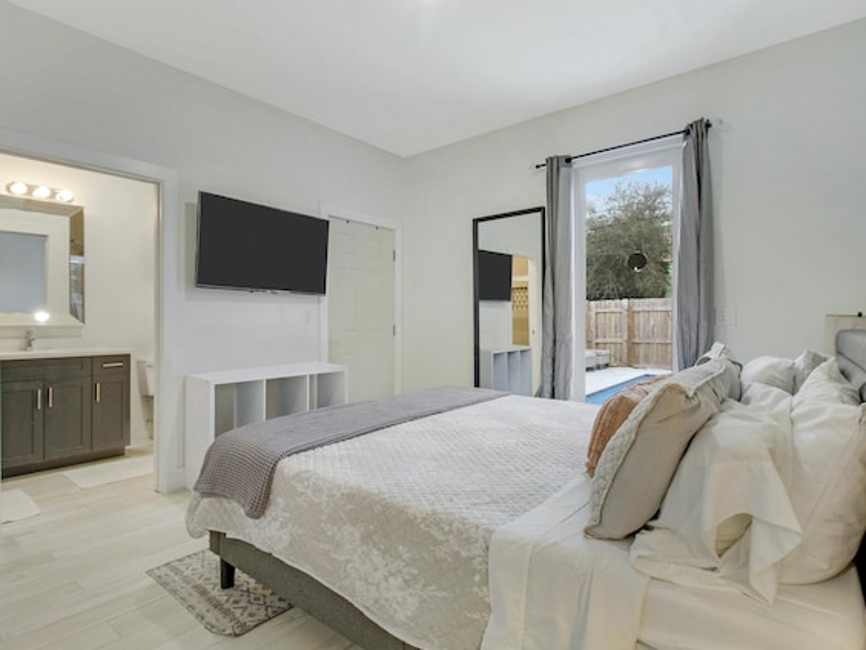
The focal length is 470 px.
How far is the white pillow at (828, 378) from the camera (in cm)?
119.1
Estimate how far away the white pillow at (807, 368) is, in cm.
163.4
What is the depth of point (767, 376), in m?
1.67
